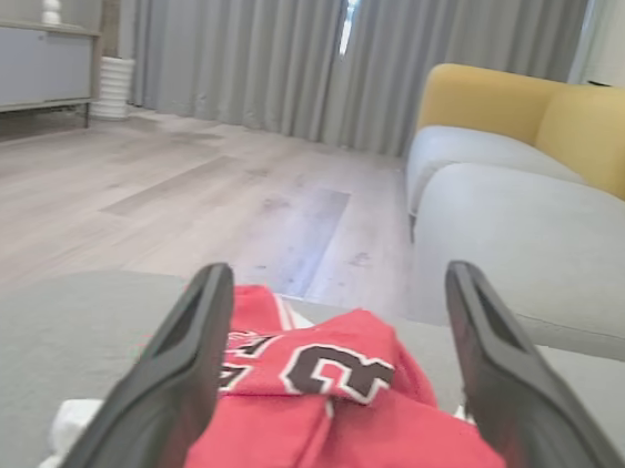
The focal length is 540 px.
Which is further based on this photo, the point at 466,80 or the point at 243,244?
the point at 466,80

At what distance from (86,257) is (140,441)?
143.0 cm

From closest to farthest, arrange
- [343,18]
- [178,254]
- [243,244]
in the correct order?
[178,254] < [243,244] < [343,18]

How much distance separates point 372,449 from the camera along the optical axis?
265mm

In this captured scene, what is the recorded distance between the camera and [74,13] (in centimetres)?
310.6

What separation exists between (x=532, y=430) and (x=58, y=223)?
1686 millimetres

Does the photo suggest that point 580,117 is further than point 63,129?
No

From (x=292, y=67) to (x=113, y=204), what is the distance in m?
2.174

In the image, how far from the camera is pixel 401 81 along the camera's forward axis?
11.712 feet

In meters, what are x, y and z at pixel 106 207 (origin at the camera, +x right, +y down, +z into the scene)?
(-0.661, -0.083, 1.774)

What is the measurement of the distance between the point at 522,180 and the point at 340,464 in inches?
49.93

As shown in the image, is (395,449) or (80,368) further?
(80,368)

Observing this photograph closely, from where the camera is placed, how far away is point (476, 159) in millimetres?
1768

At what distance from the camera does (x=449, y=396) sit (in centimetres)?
36.0

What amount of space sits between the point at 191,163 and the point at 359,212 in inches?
33.45

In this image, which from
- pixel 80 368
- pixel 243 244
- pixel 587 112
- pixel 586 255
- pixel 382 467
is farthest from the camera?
pixel 587 112

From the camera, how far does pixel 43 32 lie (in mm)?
2360

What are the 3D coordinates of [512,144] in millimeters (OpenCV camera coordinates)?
(852, -380, 2278)

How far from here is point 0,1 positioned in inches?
100.90

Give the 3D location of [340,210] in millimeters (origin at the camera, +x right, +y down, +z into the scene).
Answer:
(115, -95, 2194)

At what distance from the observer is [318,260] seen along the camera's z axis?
162.6 cm

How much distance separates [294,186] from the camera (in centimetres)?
244.3

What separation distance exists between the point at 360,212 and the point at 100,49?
1665 millimetres
